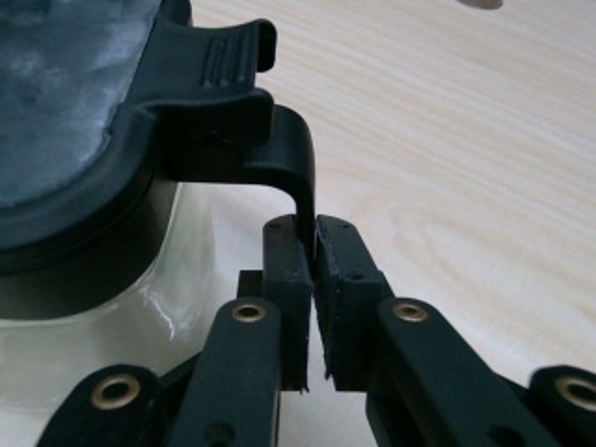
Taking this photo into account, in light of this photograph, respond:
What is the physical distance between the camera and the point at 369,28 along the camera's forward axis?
0.905ft

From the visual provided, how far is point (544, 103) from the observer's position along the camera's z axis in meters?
0.26

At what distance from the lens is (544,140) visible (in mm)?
235

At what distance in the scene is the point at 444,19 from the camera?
0.992ft

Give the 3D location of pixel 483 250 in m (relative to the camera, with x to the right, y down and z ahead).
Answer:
(0.080, 0.012, 0.180)

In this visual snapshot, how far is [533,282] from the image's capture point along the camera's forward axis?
175 mm

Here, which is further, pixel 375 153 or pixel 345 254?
pixel 375 153

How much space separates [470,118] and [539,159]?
4.2 centimetres

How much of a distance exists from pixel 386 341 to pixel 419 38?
0.876 ft

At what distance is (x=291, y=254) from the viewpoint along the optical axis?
8.8cm

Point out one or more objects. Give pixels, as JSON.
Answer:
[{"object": "dark lid", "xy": [8, 103]}]

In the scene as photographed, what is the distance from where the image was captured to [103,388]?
55 millimetres

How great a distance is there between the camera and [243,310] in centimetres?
7.2

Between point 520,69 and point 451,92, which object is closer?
point 451,92

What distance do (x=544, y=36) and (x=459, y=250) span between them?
9.25 inches

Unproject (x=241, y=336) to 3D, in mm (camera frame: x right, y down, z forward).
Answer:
(-9, 18, 64)

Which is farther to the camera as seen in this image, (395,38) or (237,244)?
(395,38)

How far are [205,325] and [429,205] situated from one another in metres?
0.12
